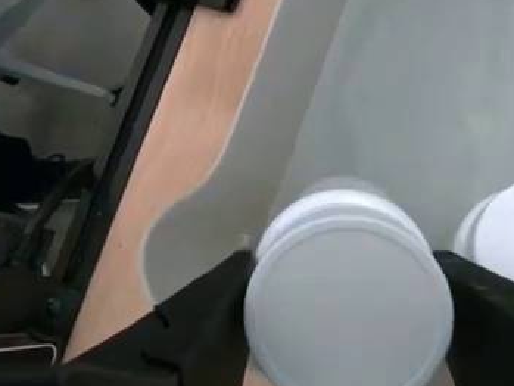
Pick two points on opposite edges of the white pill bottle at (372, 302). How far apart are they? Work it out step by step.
True span ≈ 3.6 cm
Edge pixels: (245, 302), (451, 302)
Span in pixels = 451 − 245 = 206 px
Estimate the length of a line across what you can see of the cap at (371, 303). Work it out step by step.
True span ≈ 3.6 cm
Edge pixels: (245, 303), (452, 303)
Span in pixels = 452 − 245 = 207 px
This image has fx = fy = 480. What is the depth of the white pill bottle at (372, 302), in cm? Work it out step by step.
Distance from the camera = focal length × true span ÷ span in pixels = 480 × 3.6 ÷ 206 = 8.4 cm
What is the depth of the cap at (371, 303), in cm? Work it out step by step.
Distance from the camera = focal length × true span ÷ span in pixels = 480 × 3.6 ÷ 207 = 8.3 cm
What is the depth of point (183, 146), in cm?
21.3
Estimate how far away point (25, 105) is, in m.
1.154
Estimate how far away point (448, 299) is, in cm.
8.2
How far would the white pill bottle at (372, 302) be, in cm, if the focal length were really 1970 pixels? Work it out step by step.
Distance from the camera = focal length × true span ÷ span in pixels = 1970 × 3.6 ÷ 206 = 34.4 cm
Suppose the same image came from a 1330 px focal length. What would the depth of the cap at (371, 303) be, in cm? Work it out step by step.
Distance from the camera = focal length × true span ÷ span in pixels = 1330 × 3.6 ÷ 207 = 23.1 cm
